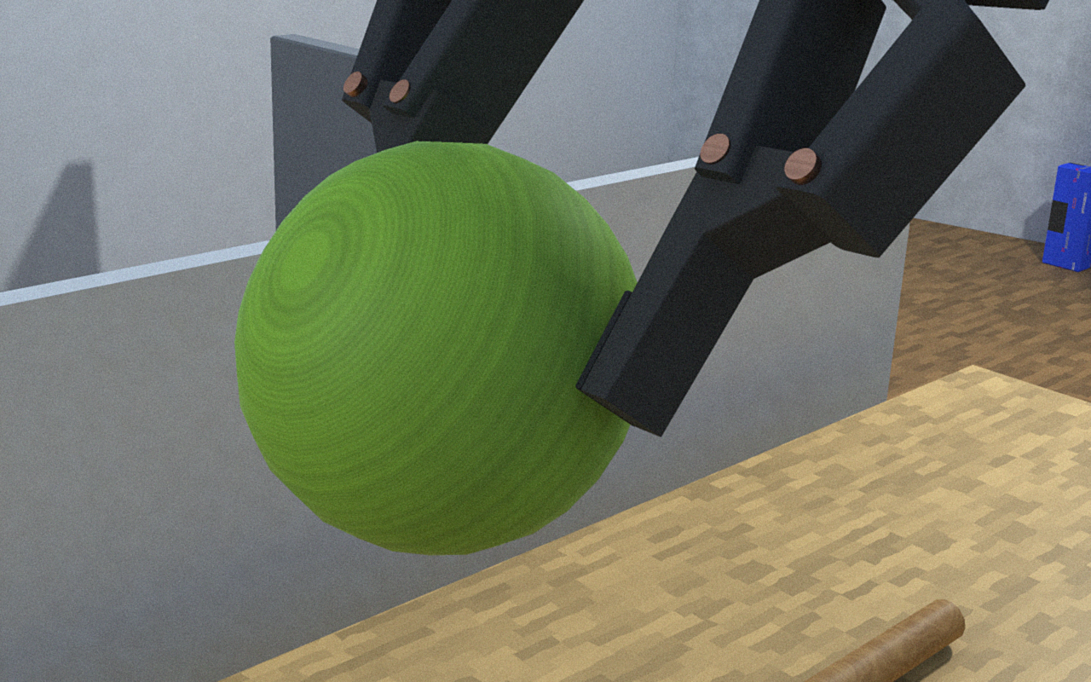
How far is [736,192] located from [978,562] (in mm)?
783

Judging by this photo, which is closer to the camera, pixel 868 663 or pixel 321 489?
pixel 321 489

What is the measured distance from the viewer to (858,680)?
2.442 ft

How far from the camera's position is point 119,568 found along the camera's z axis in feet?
2.63

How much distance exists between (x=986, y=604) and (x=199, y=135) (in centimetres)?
244.6

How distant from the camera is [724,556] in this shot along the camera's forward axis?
0.91 m

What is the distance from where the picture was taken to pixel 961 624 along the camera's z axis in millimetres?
810

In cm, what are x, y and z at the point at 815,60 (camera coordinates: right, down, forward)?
(3.8, -3.9, 20.0)

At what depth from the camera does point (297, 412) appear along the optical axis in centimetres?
19.5

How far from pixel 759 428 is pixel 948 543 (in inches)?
11.38

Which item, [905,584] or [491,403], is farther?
[905,584]

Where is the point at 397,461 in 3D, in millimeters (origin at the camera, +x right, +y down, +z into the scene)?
(-20, 16, 191)

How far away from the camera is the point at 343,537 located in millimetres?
913

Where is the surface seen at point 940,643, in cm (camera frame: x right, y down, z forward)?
(22.0, 16.9, 79.5)

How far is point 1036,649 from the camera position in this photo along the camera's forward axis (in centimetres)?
81.9

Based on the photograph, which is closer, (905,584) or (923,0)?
(923,0)

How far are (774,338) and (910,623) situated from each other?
1.394ft

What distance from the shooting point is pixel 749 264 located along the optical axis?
0.20 meters

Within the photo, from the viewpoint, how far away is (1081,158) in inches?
154.76

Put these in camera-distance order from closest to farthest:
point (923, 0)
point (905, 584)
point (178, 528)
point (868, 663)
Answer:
point (923, 0)
point (868, 663)
point (178, 528)
point (905, 584)

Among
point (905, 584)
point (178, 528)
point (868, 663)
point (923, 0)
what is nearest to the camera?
point (923, 0)

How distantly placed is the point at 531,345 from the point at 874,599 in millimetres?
721
